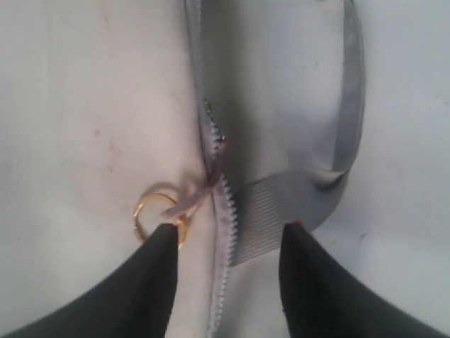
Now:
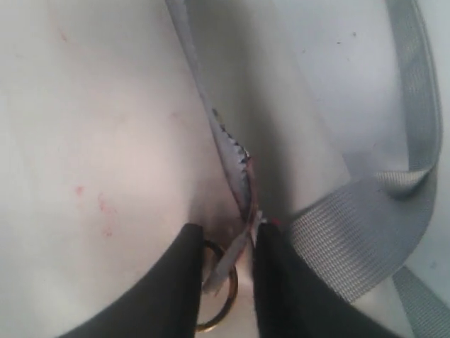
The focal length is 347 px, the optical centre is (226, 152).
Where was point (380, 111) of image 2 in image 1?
[322, 125]
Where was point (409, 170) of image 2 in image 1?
[331, 170]
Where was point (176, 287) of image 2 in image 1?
on the gripper
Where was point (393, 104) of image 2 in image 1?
[332, 122]
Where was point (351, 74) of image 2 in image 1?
[309, 92]
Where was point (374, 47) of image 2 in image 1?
[330, 76]
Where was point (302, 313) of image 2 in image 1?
on the gripper
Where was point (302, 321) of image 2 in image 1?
on the gripper
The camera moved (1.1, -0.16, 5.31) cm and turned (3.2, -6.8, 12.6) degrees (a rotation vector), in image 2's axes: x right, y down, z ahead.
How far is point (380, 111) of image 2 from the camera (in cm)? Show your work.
Same point in image 1: (322, 125)
Lens distortion: small
Corrected for the turn = (322, 125) rotated by (-3.2, 6.8, -12.6) degrees = (361, 118)
Parallax in x = 361 - 380 = -19 px
Pixels from centre = 361 - 226 = 135 px
Depth = (focal length · move right - pixels from centre · move ahead) / parallax = (347 · 1.1 - 135 · 5.31) / (-19) = (381.7 - 716.85) / (-19) = -335.15 / (-19) = 17.6 cm
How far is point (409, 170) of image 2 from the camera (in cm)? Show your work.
Same point in image 1: (331, 170)
Lens distortion: small
Corrected for the turn = (331, 170) rotated by (-3.2, 6.8, -12.6) degrees = (382, 161)
Parallax in x = 382 - 409 = -27 px
Pixels from centre = 382 - 226 = 156 px
Depth = (focal length · move right - pixels from centre · move ahead) / parallax = (347 · 1.1 - 156 · 5.31) / (-27) = (381.7 - 828.36) / (-27) = -446.66 / (-27) = 16.5 cm
